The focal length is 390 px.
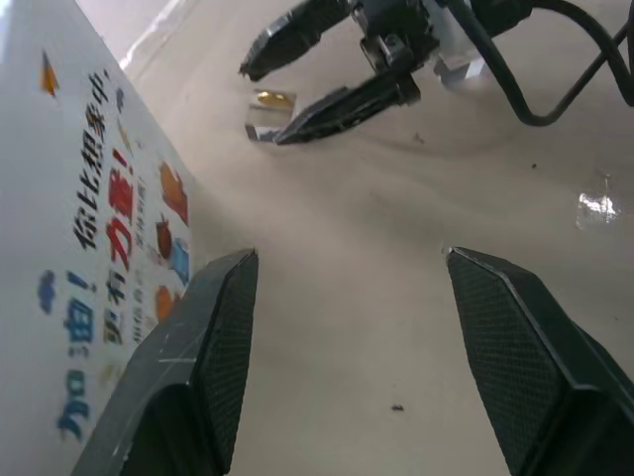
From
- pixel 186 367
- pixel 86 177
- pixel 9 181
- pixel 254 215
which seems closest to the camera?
pixel 186 367

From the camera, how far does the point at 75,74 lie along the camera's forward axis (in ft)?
0.431

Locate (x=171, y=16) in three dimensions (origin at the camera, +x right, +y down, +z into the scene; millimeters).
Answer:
(-124, -190, 327)

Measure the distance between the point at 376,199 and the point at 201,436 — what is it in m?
0.199

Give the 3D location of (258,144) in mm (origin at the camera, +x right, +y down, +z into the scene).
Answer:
(-41, -66, 268)

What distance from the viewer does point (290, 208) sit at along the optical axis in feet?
0.811

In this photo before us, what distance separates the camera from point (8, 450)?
3.13 inches

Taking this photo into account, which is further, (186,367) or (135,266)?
(135,266)

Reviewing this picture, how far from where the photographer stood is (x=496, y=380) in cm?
7.8

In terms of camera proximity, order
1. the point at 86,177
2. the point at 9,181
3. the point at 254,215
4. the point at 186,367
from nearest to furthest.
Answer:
the point at 186,367 → the point at 9,181 → the point at 86,177 → the point at 254,215

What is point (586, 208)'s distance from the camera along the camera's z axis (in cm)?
23.3

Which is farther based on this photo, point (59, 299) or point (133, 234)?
point (133, 234)

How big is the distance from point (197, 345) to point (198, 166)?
8.75 inches

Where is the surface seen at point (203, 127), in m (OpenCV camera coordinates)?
(-0.081, -0.080, 0.278)

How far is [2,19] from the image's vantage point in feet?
0.344

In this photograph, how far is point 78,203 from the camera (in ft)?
0.393

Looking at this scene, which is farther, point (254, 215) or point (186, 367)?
point (254, 215)

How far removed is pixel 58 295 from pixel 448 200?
0.208 meters

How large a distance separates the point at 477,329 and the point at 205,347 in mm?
60

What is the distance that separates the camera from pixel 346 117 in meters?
0.237

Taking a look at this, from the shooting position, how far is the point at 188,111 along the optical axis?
28.5cm

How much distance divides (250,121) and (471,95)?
6.10 inches
